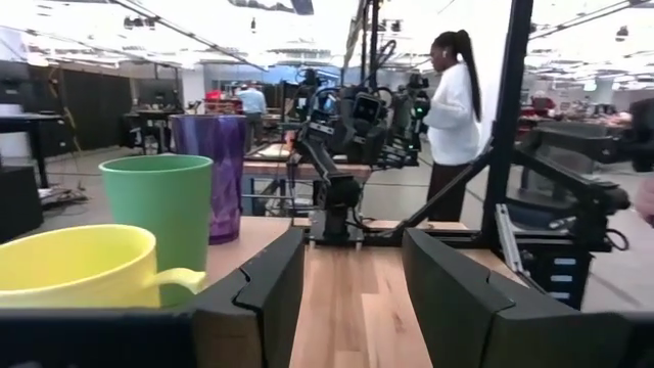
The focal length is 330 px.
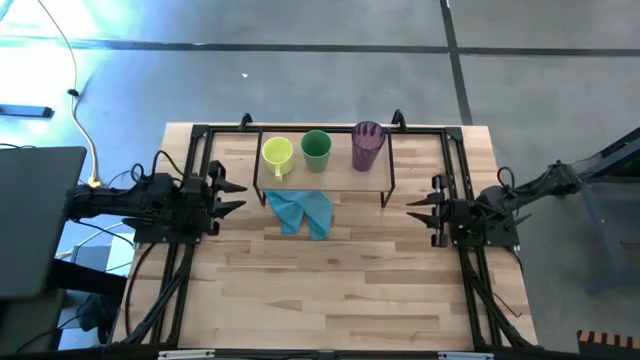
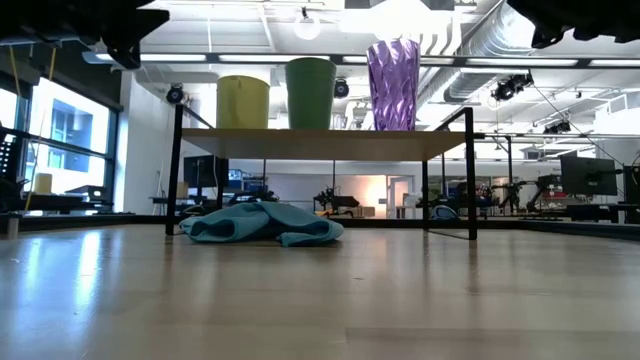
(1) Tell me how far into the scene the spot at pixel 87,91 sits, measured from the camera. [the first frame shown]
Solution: ~13.8ft
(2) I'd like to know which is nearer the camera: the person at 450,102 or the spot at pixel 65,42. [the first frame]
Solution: the person at 450,102
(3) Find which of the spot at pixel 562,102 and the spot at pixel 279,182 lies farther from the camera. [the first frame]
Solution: the spot at pixel 562,102
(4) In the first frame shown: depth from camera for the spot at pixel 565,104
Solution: ~16.0ft
